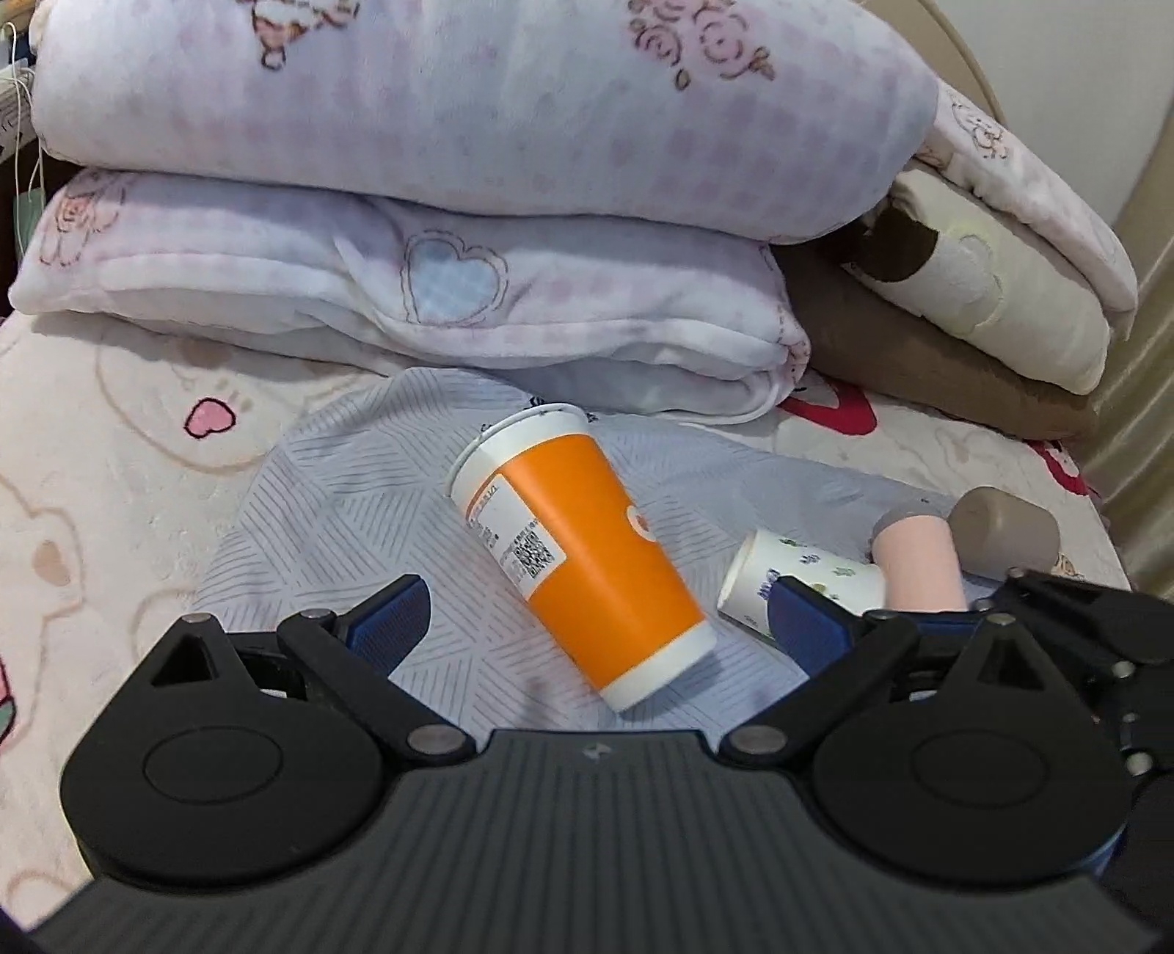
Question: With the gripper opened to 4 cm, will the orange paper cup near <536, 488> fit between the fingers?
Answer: No

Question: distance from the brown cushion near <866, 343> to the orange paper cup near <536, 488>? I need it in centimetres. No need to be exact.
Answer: 42 cm

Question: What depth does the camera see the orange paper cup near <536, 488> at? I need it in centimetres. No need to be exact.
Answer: 24 cm

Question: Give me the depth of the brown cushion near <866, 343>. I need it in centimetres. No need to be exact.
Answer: 50 cm

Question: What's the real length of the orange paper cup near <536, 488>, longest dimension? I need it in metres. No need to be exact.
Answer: 0.14 m

